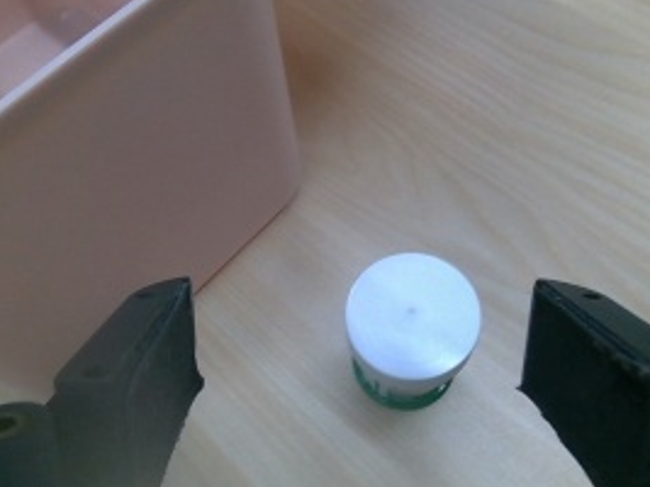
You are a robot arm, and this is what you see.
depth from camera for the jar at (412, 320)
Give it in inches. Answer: The jar at (412, 320) sits about 6.1 in away.
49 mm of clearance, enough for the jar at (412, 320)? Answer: yep
